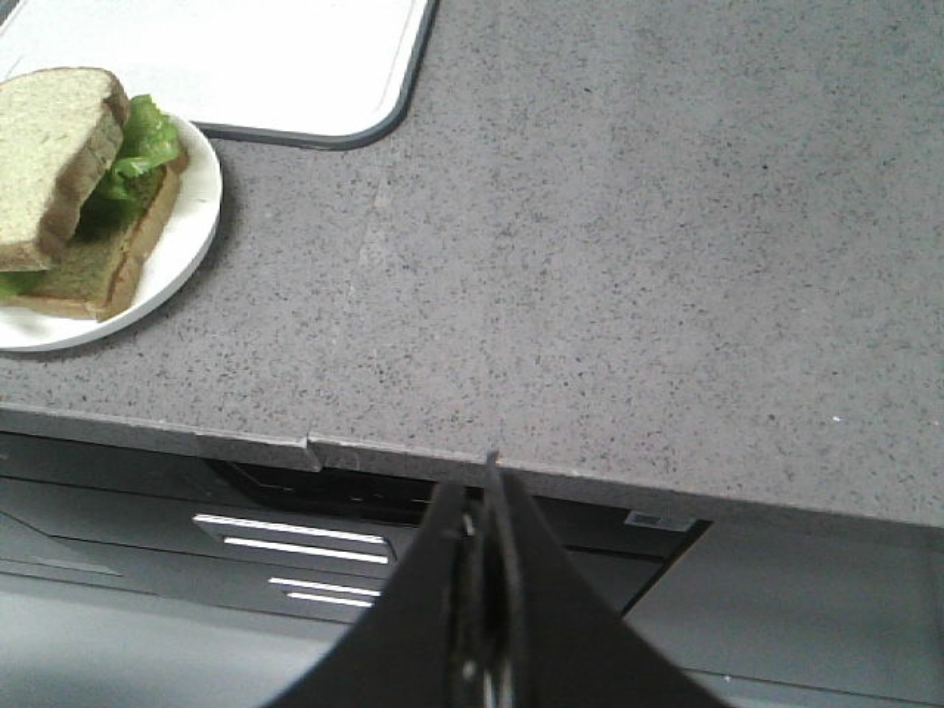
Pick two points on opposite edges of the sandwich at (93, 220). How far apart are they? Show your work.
Real size ≈ 14.3 cm
Endpoints: (93, 68), (93, 317)
Size in pixels = 317 − 68 = 249 px
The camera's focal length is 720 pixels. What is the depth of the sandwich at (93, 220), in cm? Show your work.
Depth = focal length × real size ÷ size in pixels = 720 × 14.3 ÷ 249 = 41.3 cm
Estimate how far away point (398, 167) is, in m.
0.461
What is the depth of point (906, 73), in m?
0.493
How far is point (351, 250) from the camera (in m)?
0.429
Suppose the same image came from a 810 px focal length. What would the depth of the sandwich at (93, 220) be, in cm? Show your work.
Depth = focal length × real size ÷ size in pixels = 810 × 14.3 ÷ 249 = 46.5 cm
